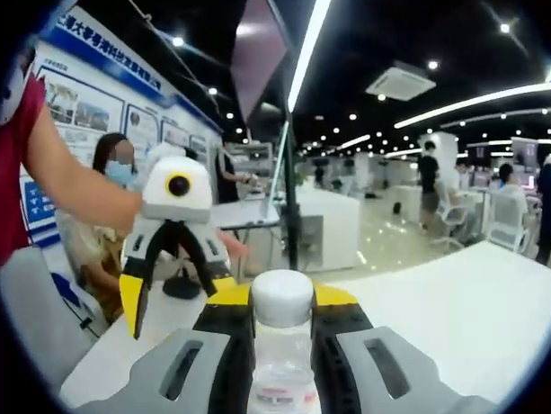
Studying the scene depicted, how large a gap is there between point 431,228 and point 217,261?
3.559 m

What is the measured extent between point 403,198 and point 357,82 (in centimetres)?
291.8

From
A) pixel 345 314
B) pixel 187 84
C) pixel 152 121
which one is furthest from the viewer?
pixel 187 84

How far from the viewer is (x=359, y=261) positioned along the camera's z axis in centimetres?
213.5

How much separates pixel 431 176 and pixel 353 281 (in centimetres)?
304.8

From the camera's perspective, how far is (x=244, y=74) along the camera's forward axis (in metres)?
0.601

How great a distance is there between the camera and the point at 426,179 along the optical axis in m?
2.393

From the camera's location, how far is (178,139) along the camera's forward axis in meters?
2.663

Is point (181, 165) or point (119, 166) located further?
point (119, 166)

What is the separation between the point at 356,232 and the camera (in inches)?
71.35

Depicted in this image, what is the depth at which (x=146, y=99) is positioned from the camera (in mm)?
1649

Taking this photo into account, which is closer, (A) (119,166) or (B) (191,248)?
(B) (191,248)

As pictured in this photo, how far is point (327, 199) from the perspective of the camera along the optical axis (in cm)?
191.6

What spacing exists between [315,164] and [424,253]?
3.449 meters

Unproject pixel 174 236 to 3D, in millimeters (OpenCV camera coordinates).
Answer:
(-118, 35, 201)

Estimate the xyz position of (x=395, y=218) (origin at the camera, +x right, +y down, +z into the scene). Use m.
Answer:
(2.872, 0.284, 3.953)

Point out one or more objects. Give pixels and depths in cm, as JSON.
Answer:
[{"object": "white cap", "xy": [282, 300], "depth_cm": 8.9}]

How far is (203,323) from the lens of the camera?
0.066 metres
